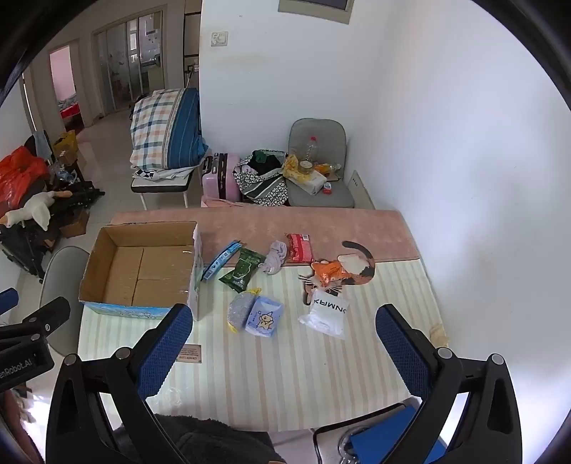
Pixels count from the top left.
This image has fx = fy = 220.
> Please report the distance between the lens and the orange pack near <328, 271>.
Roughly 0.598 meters.
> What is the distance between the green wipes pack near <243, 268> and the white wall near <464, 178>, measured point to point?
Somewhere around 0.727 meters.
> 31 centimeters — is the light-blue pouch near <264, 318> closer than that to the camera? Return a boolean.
False
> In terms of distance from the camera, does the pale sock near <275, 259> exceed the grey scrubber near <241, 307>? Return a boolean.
True
